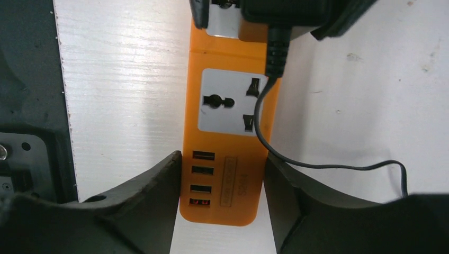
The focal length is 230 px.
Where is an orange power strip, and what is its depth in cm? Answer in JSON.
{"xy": [225, 153], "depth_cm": 12.7}
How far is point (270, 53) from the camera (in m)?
0.08
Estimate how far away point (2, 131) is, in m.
0.17
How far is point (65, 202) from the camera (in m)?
0.18
